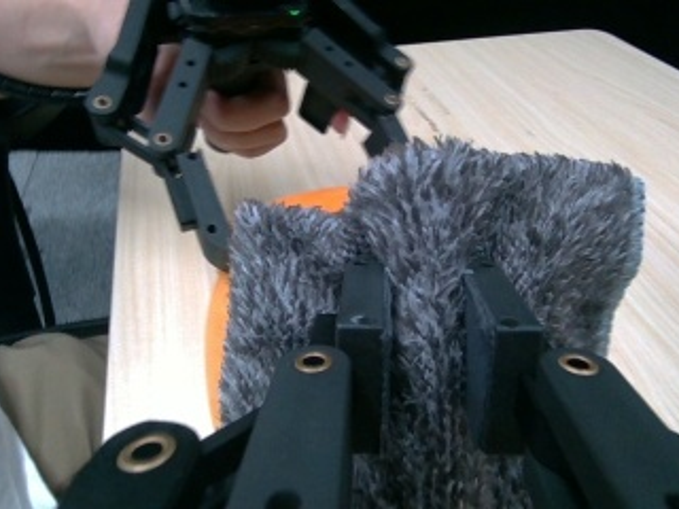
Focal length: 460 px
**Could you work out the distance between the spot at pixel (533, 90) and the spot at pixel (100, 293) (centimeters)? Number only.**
107.2

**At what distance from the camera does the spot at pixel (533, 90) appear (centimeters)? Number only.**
46.9

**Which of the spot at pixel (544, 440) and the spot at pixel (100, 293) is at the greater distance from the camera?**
spot at pixel (100, 293)

